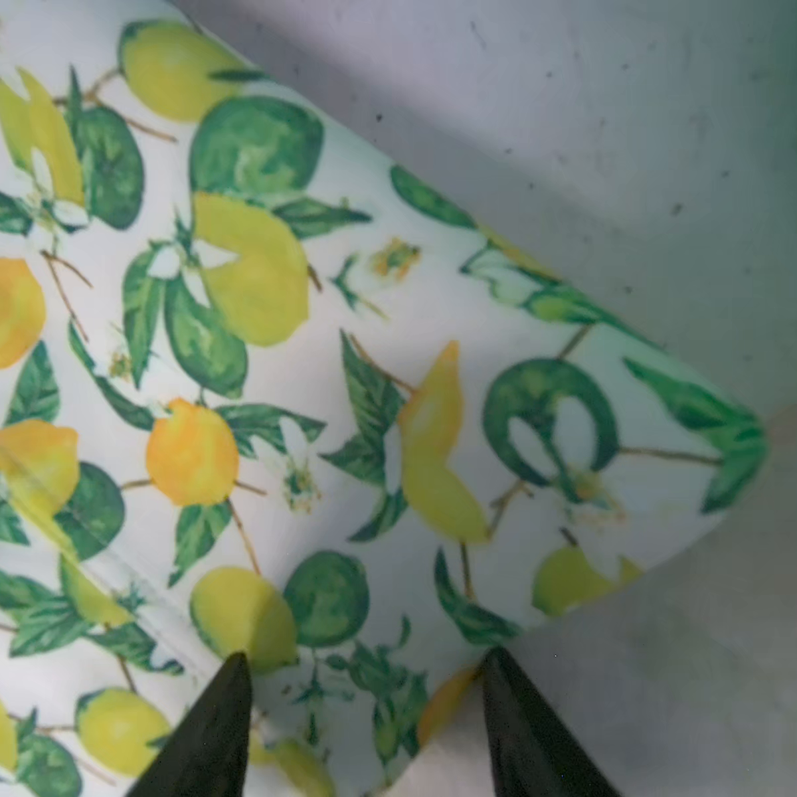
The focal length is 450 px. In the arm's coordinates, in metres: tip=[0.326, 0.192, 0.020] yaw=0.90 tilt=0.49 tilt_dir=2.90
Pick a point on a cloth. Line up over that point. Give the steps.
Cloth: at (147, 400)
Going straight down, the gripper lands at: (353, 669)
Offset right in the picture ≈ -0.044 m
Offset up in the picture ≈ 0.053 m
Picture right, in the arm's axes = (cos(yaw), sin(yaw)) = (cos(0.90), sin(0.90)) = (0.622, 0.783)
Picture up, in the arm's axes = (-sin(yaw), cos(yaw)) = (-0.783, 0.622)
Move = offset right × picture right + offset up × picture up = -0.044 × (0.622, 0.783) + 0.053 × (-0.783, 0.622) = (-0.069, -0.001) m
Target = tip + move = (0.326, 0.192) + (-0.069, -0.001) = (0.257, 0.191) m
Distance to move = √((-0.069)² + (-0.001)²) = 0.069 m
Lined up before the move (within 0.02 m)? 0.069 ≥ 0.02, so no
